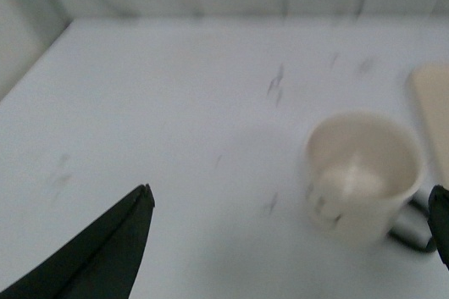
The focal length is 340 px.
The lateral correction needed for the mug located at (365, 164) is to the right.
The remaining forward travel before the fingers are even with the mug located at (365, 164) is 194 millimeters.
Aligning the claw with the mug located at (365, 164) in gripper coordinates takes 105 millimeters right and 143 millimeters down.
